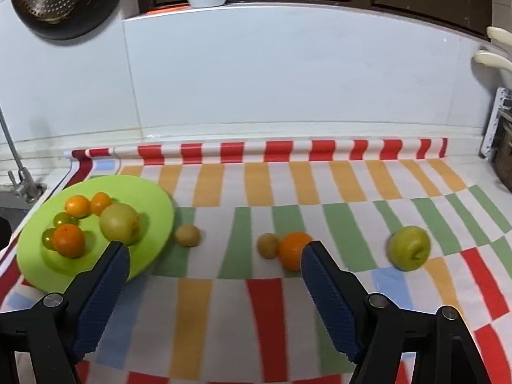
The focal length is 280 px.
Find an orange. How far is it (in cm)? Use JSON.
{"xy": [292, 244], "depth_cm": 26.0}
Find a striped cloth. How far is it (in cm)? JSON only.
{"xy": [215, 346], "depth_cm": 20.6}
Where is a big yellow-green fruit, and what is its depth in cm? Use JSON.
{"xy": [409, 246], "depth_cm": 22.5}
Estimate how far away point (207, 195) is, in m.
0.392
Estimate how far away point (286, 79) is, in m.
0.402
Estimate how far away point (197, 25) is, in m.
0.367
